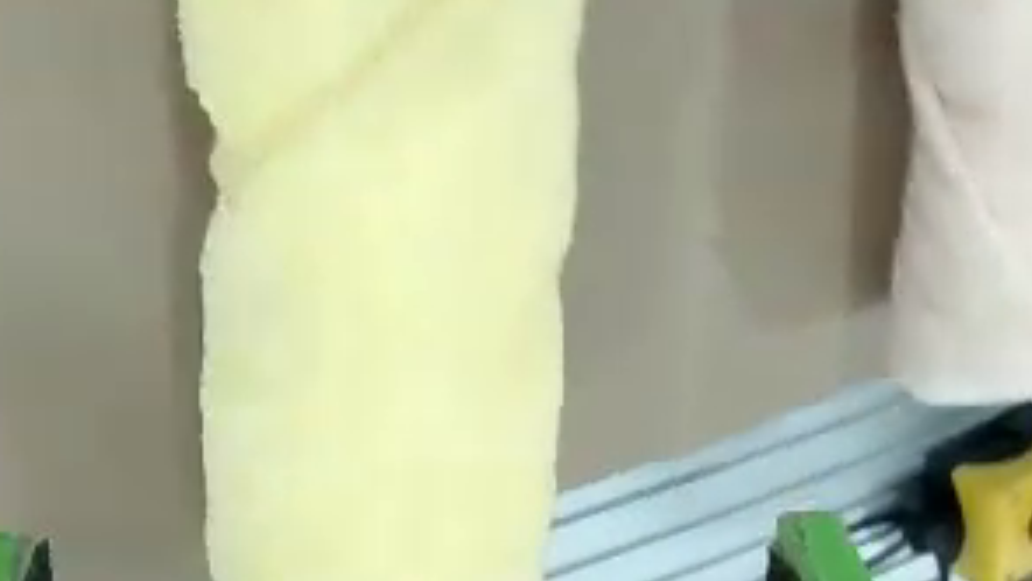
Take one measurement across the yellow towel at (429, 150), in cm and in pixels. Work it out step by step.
Real span ≈ 6.8 cm
Edge pixels: (211, 150), (575, 150)
Apparent span = 575 - 211 = 364 px
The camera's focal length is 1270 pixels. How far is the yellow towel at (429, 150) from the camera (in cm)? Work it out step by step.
Distance = focal length · real span / apparent span = 1270 · 6.8 / 364 = 23.7 cm
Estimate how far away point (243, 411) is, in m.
0.25
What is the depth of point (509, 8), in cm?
21.5
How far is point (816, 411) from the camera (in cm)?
59.6
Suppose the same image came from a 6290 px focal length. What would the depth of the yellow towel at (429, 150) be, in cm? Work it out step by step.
Distance = focal length · real span / apparent span = 6290 · 6.8 / 364 = 117.5 cm
